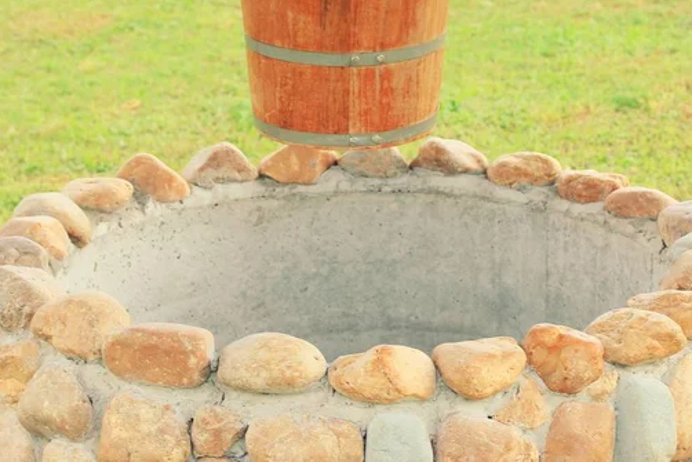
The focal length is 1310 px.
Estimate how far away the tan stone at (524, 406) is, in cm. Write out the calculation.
Edge pixels: (531, 377), (498, 420)
Actual size ≈ 11.4 cm
Apparent size = √((531 − 498)² + (420 − 377)²) = 54 px
Depth = focal length × actual size ÷ apparent size = 1310 × 11.4 ÷ 54 = 276.6 cm
